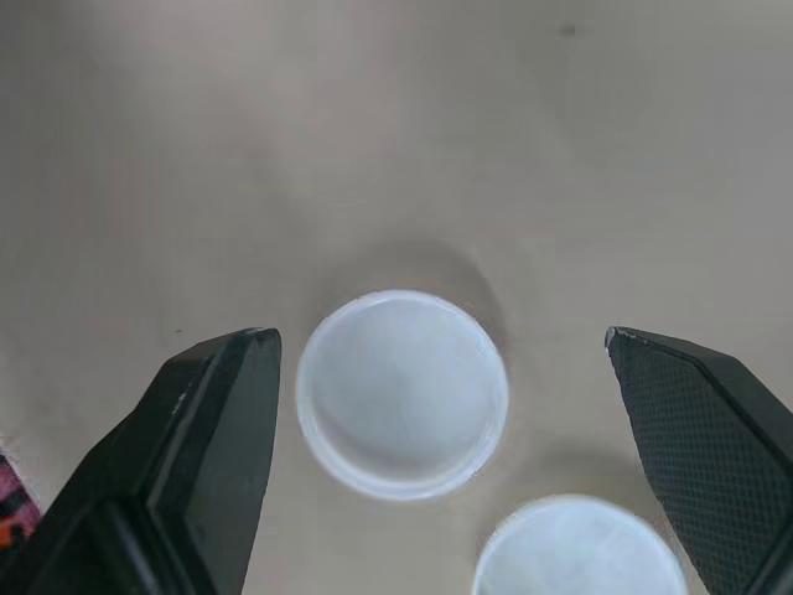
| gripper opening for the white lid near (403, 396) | 5.8 centimetres |
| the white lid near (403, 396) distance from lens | 13.5 centimetres |
